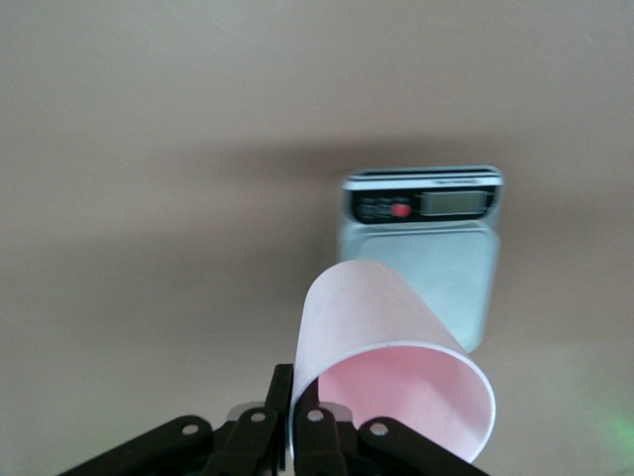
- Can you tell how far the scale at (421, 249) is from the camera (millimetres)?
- 349 mm
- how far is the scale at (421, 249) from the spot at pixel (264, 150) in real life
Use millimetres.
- 165 mm
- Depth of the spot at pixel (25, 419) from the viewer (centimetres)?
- 41.5 cm
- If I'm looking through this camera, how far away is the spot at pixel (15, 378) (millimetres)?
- 392 mm
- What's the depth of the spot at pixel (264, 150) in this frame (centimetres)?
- 33.0 cm
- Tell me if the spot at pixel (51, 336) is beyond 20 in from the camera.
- no
